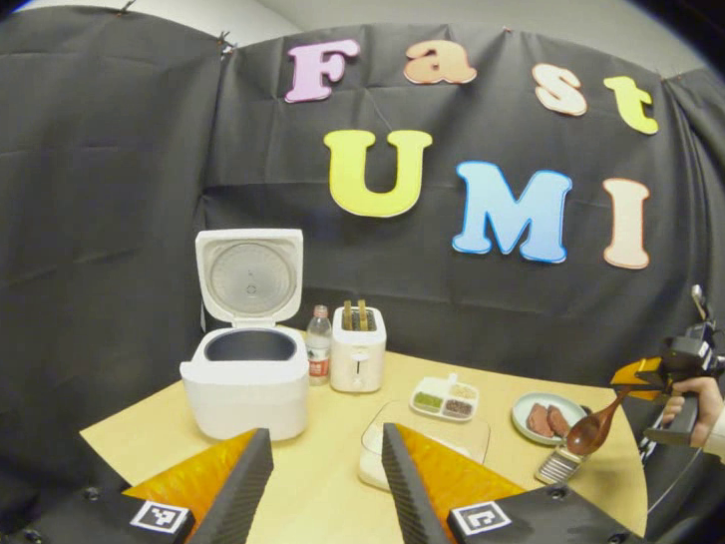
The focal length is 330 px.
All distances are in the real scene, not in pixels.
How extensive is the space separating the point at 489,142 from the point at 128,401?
171.3 centimetres

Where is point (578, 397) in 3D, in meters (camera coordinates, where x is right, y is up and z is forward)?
(0.690, -0.418, 0.747)

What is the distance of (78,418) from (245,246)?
980mm

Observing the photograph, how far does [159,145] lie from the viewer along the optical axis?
98.9 centimetres

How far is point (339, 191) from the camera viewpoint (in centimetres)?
111.2

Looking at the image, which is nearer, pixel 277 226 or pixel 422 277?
pixel 422 277

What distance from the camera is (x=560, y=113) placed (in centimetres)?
77.4

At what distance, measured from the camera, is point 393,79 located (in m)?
0.95

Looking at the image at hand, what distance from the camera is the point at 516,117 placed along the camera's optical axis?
83.0cm

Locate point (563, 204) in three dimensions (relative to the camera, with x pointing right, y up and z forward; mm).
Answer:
(656, 257, 861)

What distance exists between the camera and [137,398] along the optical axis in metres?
0.96

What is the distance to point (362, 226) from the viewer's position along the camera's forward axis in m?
1.10

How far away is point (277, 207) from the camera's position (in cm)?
121.2

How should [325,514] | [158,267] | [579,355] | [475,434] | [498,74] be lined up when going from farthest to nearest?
[158,267]
[579,355]
[498,74]
[475,434]
[325,514]

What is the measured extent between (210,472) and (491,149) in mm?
1081

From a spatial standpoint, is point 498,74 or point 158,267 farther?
point 158,267

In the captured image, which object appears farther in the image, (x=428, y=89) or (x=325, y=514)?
(x=428, y=89)

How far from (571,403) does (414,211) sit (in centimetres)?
83.3

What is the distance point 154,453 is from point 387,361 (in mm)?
774

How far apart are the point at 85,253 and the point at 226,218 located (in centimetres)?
65.6

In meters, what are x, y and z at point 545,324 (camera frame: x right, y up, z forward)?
(0.639, -0.192, 0.955)

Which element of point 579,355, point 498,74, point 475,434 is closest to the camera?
point 475,434

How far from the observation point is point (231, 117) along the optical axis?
1.21 meters
